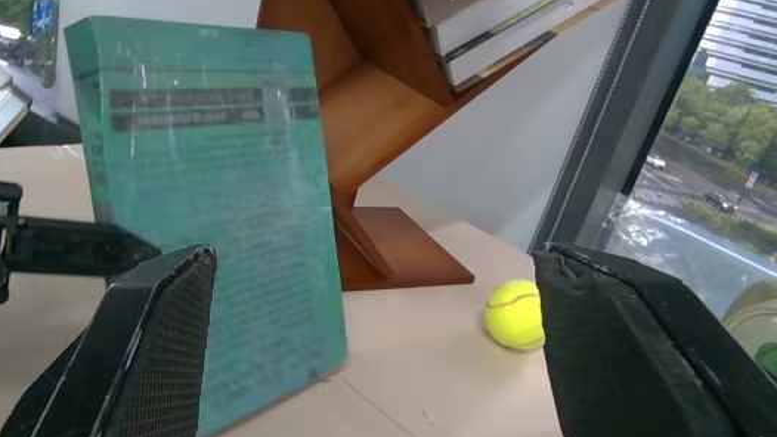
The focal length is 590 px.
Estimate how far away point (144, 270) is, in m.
0.086
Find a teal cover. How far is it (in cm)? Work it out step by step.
Pixel: (201, 124)
Edges: (185, 23), (249, 414)
Size in the image = √((249 - 185)² + (414 - 23)²) = 396 px
Actual size ≈ 23.8 cm
Distance from the camera = focal length · actual size / size in the image = 590 · 23.8 / 396 = 35.5 cm
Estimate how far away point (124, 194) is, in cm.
31.7
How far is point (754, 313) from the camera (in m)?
0.355
